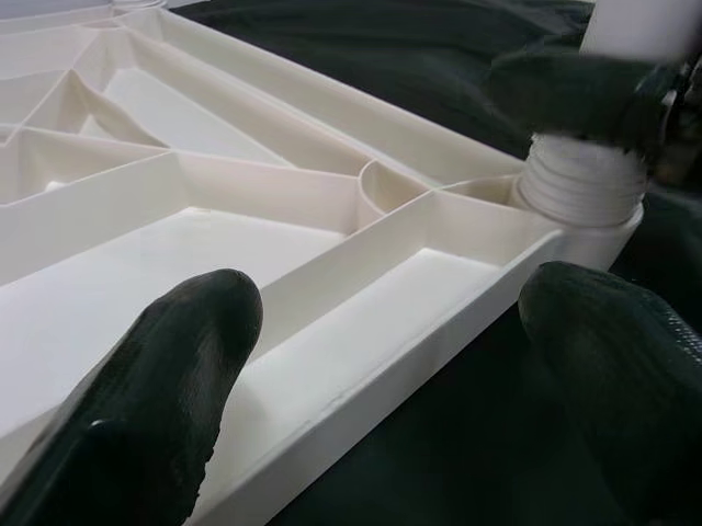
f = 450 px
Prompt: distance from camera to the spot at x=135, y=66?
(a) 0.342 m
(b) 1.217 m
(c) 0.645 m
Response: (a)

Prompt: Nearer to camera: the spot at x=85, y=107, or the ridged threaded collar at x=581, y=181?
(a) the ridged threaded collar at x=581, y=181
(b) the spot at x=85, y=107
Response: (a)

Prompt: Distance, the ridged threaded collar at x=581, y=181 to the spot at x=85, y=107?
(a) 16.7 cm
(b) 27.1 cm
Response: (b)

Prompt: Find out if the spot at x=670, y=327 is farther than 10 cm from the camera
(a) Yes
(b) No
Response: (b)

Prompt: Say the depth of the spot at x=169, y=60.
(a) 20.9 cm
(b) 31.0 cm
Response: (b)

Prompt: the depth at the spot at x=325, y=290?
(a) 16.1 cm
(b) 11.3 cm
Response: (a)

